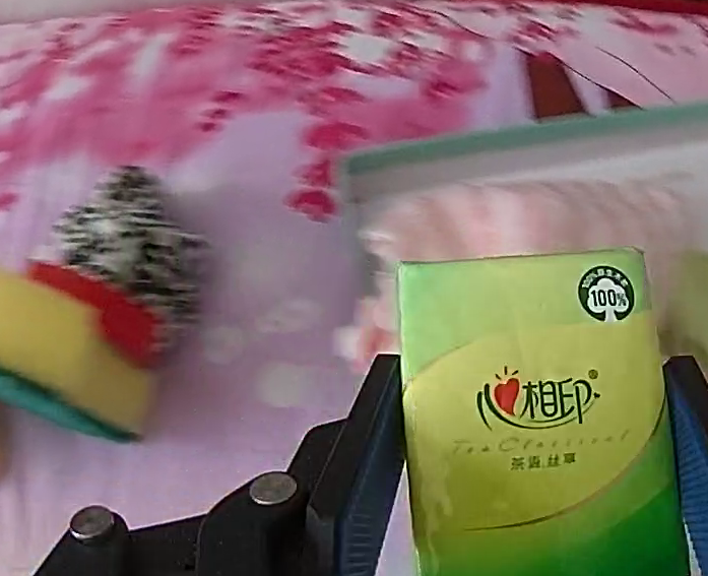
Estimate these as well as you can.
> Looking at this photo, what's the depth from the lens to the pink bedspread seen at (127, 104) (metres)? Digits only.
0.321
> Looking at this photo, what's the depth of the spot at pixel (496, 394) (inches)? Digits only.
4.0
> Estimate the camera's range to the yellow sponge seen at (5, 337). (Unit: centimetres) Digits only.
14.7
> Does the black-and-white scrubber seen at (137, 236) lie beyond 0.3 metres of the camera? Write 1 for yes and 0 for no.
0
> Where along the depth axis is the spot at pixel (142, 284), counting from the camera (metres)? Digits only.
0.228
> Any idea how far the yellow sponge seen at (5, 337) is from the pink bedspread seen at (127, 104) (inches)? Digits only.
8.2
